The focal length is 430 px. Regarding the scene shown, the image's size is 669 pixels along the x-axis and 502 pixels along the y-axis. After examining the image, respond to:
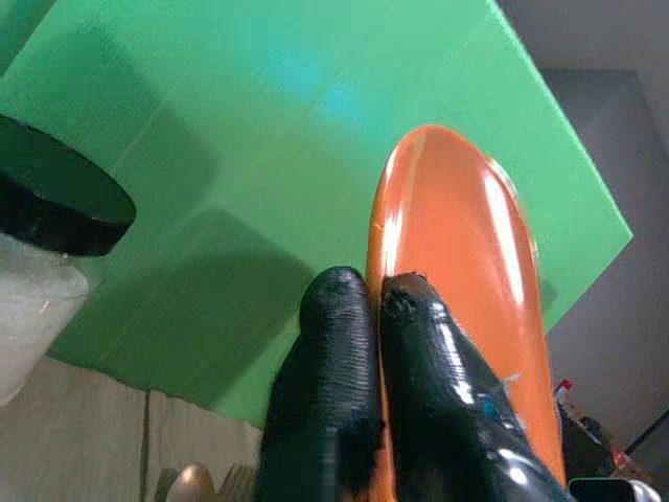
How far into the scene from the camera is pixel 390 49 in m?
0.340

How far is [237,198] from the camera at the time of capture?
34.2cm

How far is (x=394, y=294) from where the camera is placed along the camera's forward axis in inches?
3.21

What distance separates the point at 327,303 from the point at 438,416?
0.088 feet

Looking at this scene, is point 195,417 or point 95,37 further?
point 195,417

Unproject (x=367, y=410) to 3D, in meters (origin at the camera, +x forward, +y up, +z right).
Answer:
(0.062, -0.023, 0.004)

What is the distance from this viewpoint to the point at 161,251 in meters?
0.336

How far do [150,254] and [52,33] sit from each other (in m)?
0.157

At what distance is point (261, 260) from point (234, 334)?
78 millimetres

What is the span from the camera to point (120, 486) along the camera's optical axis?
11.51 inches

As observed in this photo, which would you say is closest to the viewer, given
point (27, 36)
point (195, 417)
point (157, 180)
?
point (27, 36)

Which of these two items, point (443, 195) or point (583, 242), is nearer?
point (443, 195)

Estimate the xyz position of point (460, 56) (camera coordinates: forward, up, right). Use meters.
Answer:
(0.368, 0.171, 0.105)

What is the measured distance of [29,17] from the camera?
0.247 m

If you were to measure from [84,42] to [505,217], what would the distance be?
273 millimetres

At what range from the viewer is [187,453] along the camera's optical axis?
1.189ft

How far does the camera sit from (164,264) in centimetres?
34.1

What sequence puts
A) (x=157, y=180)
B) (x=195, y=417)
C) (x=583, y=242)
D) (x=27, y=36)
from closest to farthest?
(x=27, y=36), (x=157, y=180), (x=195, y=417), (x=583, y=242)

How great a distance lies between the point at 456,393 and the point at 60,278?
0.813 feet

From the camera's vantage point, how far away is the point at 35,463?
0.875 feet

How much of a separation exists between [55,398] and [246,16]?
1.019ft

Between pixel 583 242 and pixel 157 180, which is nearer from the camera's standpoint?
pixel 157 180

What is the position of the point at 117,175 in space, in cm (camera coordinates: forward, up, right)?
(30.1, 5.6, -15.8)
